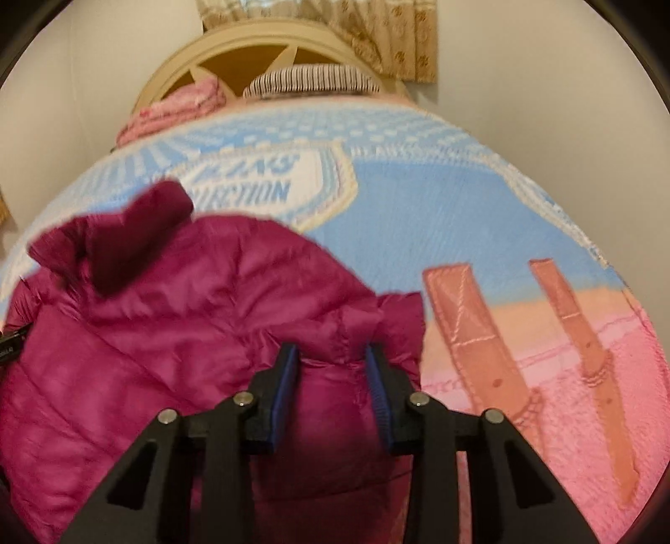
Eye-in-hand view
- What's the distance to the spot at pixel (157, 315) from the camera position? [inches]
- The spot at pixel (157, 315) sits about 5.8 in away.
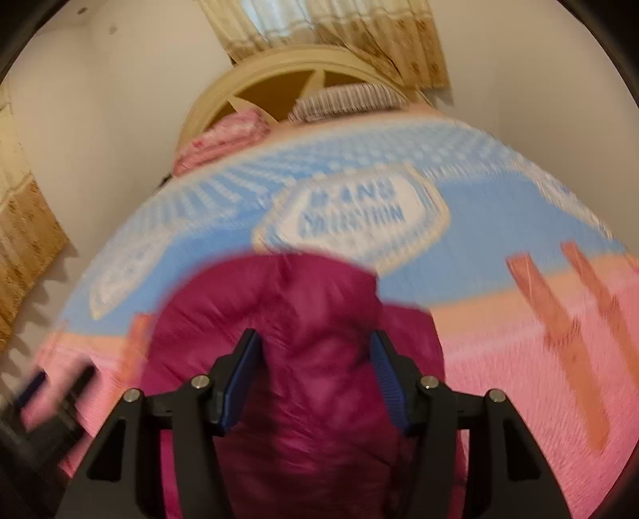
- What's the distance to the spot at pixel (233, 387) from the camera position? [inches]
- The spot at pixel (233, 387) sits about 2.8 in away.
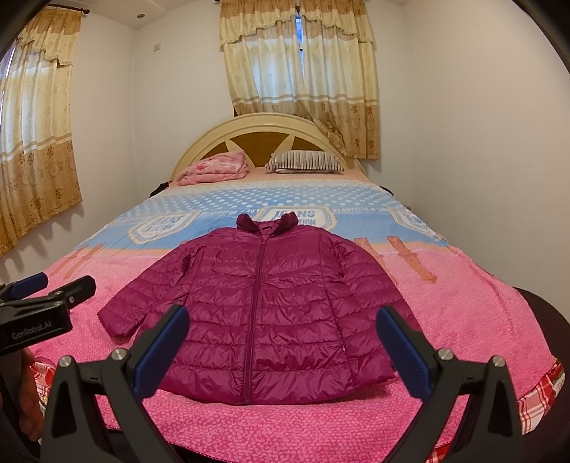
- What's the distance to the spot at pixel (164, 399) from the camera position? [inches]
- The spot at pixel (164, 399) sits about 9.3 in away.
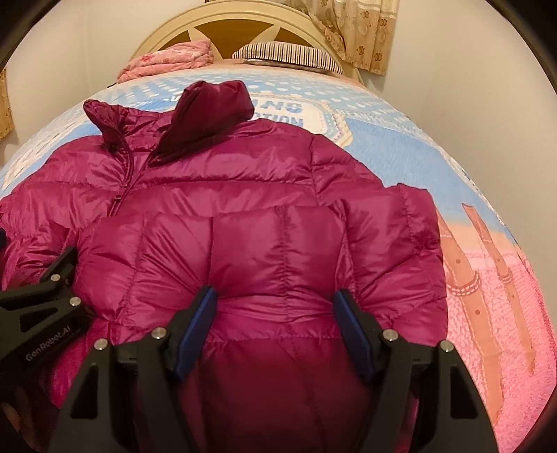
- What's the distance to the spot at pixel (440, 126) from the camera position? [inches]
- The spot at pixel (440, 126) sits about 41.4 in away.
